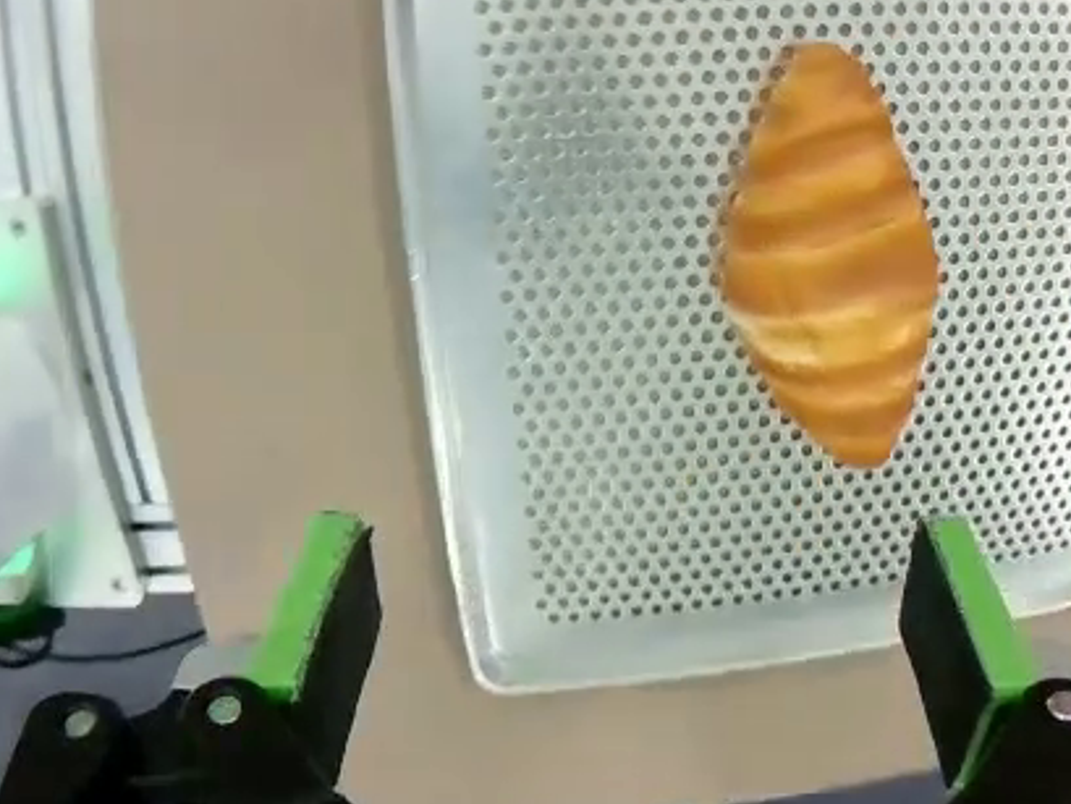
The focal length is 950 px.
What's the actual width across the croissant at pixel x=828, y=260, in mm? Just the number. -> 69
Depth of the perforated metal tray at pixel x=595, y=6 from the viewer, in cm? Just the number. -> 30.4
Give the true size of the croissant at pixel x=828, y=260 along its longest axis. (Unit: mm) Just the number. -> 123
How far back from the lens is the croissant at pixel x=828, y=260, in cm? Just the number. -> 28.6
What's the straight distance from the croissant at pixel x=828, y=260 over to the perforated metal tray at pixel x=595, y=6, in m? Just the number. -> 0.112
